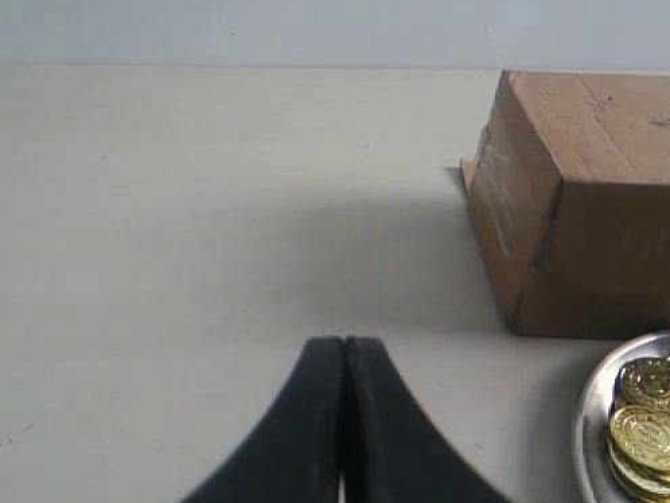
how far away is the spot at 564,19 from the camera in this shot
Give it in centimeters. Roughly 66.2 centimeters from the viewpoint.
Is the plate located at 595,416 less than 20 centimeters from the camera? no
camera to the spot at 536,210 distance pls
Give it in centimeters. The spot at 536,210 sits about 33.8 centimeters away.
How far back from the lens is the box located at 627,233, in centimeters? It's about 33.0 centimeters away.
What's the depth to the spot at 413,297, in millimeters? About 400 millimeters from the camera.
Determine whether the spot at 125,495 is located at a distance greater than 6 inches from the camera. yes
